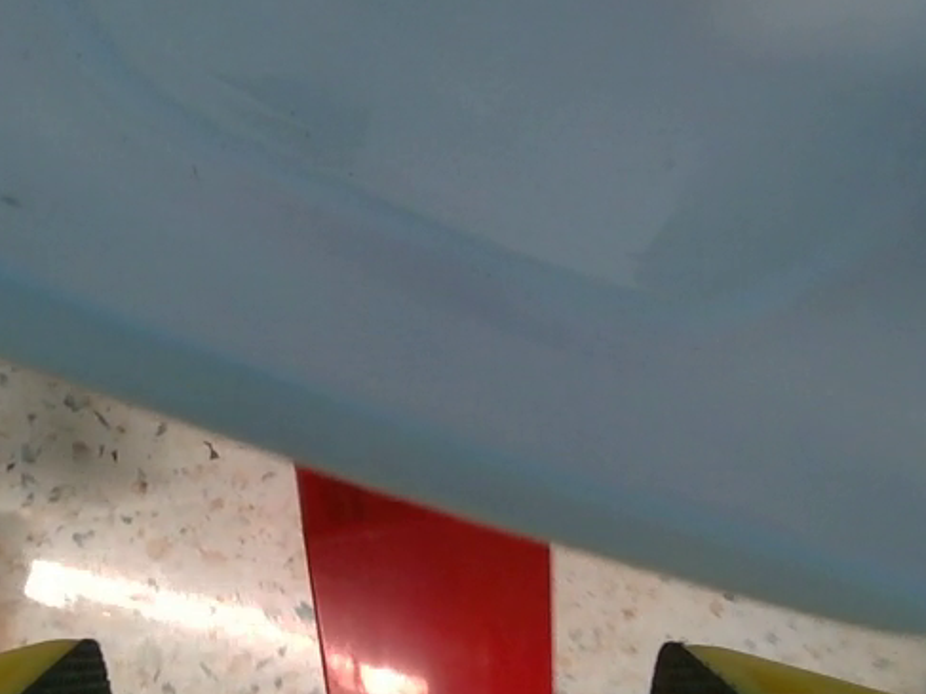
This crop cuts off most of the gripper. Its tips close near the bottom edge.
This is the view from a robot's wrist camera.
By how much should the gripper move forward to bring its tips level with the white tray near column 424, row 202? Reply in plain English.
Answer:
Close to 0.042 m.
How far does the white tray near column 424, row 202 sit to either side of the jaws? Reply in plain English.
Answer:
It comes to 0.006 m to the right.
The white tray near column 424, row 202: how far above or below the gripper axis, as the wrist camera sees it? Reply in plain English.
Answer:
The white tray near column 424, row 202 is 0.051 m up.
